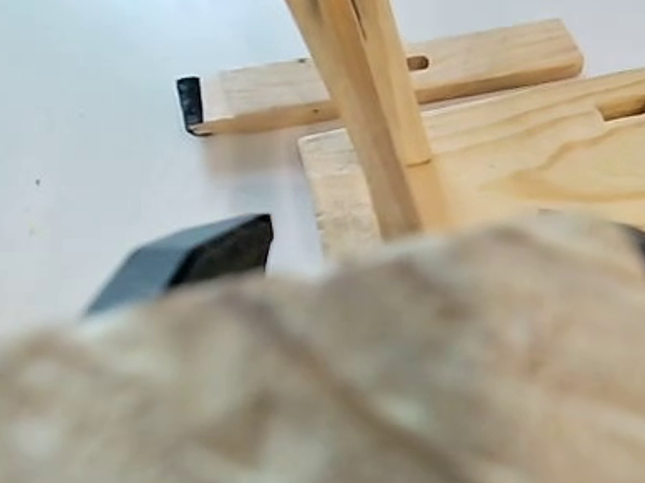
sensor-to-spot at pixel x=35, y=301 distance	27.1 cm
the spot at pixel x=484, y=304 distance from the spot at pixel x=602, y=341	1.5 cm
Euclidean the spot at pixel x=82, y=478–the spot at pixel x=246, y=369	1.9 cm
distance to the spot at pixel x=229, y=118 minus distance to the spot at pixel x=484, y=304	21.9 cm
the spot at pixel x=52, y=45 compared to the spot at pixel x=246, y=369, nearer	the spot at pixel x=246, y=369
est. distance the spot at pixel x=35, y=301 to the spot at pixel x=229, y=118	13.2 cm
